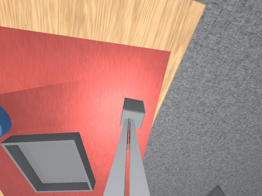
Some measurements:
(1) Relative to the camera, is the block seen at [133, 111] farther off than the tray seen at [51, 161]? (Y/N)
Solution: N
(2) Which sits in front relative to the camera, point [100, 56] or point [201, 1]?
Solution: point [100, 56]
(3) From this vantage point, how far off is point [95, 107]?
Solution: 192 mm
(4) If I'm looking through this camera, how far away is point [71, 60]?
Solution: 162 mm
